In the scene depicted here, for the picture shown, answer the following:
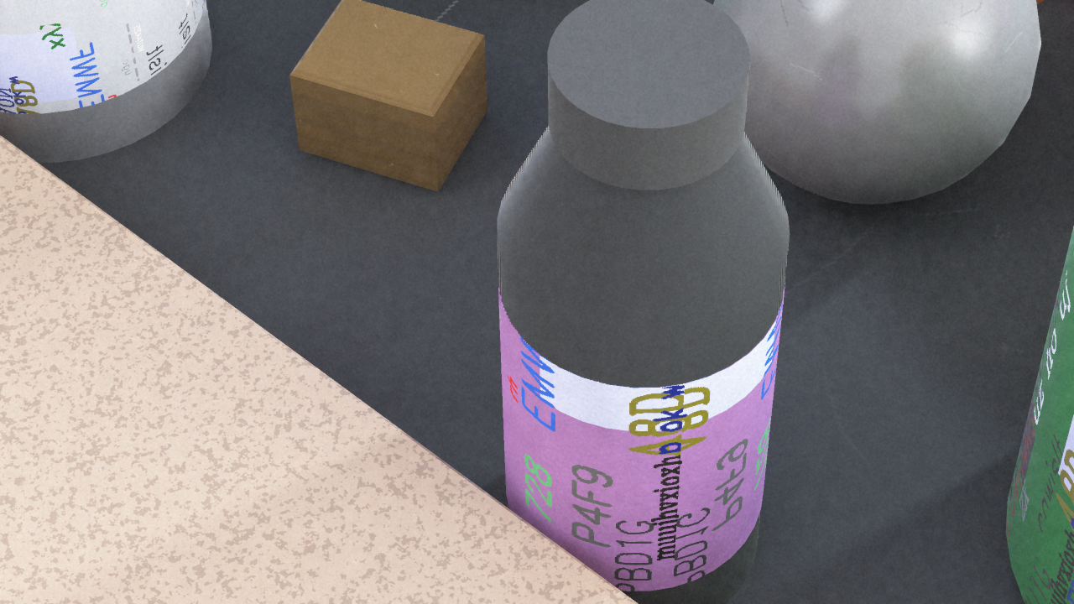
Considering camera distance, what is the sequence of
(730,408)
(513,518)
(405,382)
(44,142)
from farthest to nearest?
(44,142), (405,382), (513,518), (730,408)

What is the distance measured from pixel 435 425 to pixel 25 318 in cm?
8.1

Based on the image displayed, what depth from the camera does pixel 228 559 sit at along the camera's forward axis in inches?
15.88

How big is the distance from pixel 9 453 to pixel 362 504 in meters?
0.065

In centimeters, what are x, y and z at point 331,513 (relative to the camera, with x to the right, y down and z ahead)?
(-3.6, 3.7, 40.9)

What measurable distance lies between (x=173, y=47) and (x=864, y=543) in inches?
7.17

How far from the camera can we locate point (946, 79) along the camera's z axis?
447mm

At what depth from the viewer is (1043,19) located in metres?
0.529

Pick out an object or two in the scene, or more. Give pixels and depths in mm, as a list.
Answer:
- block [390,92]: 481 mm

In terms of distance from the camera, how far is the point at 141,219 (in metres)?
0.493

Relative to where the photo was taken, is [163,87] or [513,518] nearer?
[513,518]

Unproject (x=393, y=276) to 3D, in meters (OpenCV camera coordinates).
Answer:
(-0.029, -0.005, 0.481)

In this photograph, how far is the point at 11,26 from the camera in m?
0.473

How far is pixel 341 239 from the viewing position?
19.22 inches

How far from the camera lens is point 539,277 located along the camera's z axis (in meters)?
0.363

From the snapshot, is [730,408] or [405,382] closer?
[730,408]

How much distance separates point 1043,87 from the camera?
51.5 cm

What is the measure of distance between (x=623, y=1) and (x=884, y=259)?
0.146 meters
